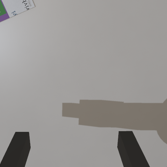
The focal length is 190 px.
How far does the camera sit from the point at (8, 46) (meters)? 0.175
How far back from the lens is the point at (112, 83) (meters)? 0.187
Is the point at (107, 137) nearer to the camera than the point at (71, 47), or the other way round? point at (71, 47)
